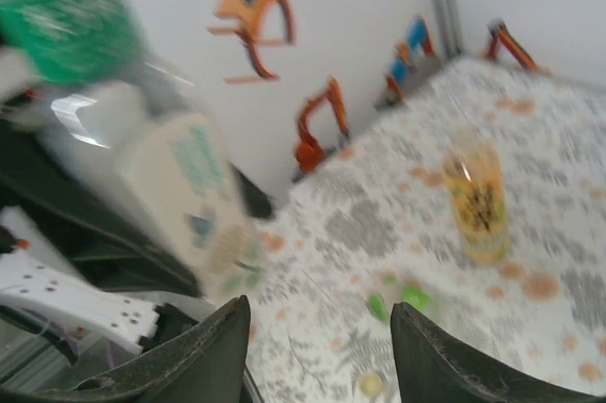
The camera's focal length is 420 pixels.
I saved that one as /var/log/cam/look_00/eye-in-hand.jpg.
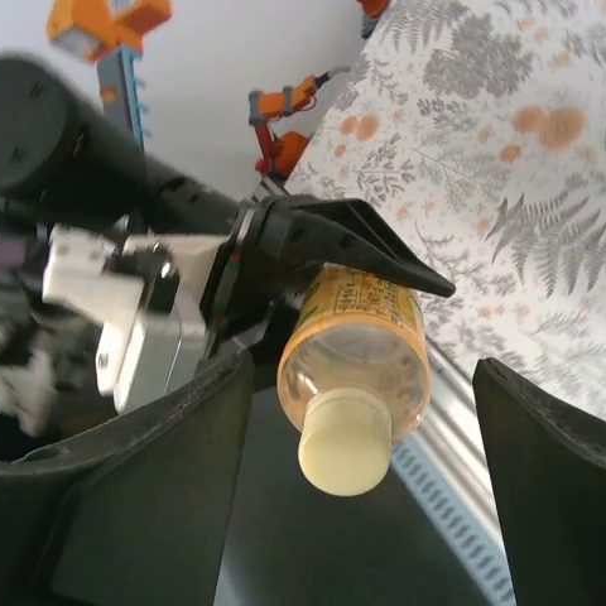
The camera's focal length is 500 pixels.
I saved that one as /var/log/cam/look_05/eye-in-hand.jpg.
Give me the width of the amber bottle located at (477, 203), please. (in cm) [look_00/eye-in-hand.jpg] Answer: 5.8
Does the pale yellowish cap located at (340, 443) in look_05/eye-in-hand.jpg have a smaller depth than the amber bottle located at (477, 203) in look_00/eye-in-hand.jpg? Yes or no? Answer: Yes
